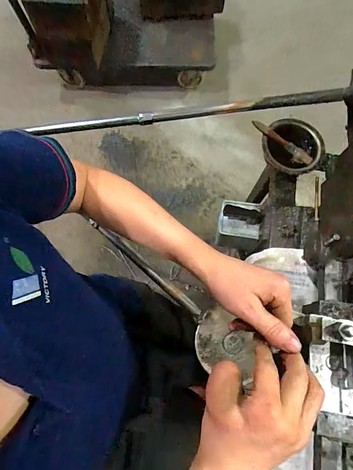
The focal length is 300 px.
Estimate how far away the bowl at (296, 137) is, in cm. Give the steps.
Opposite edges: (262, 146), (325, 147)
Actual size ~ 13.8 cm
Apparent size = sqrt((325 - 262)**2 + (147 - 146)**2) = 63 px
Distance = focal length * actual size / apparent size = 300 * 13.8 / 63 = 65.7 cm
